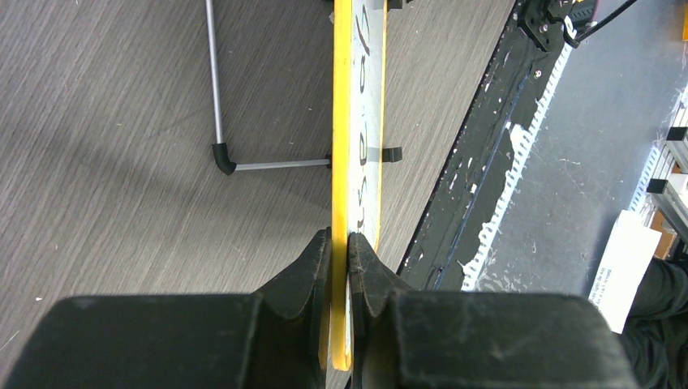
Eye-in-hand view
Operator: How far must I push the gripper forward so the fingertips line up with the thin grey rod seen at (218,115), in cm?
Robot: 14.0 centimetres
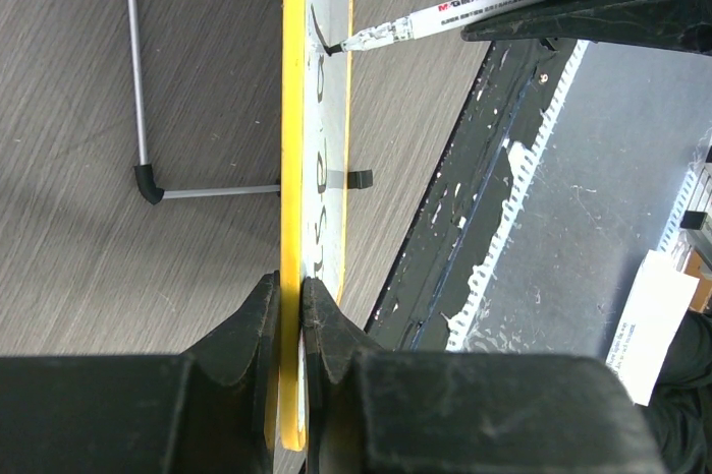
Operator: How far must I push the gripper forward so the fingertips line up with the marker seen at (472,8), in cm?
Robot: 8.8 centimetres
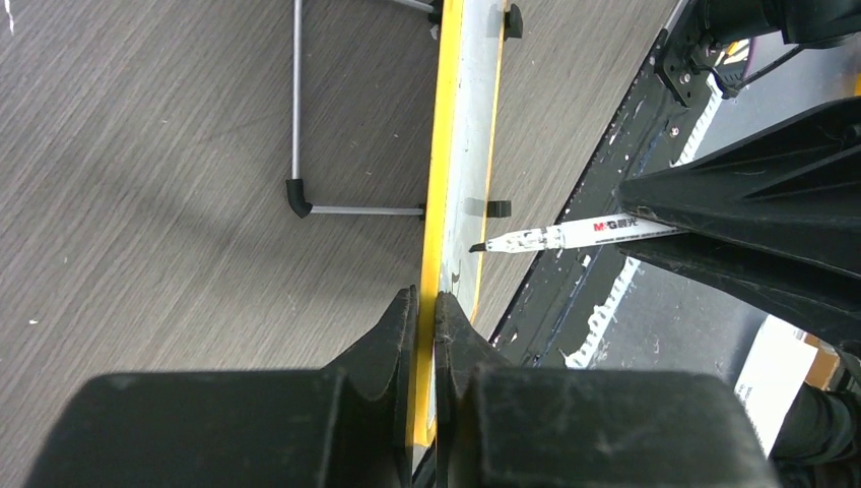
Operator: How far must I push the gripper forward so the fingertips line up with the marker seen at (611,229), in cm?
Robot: 2.3 centimetres
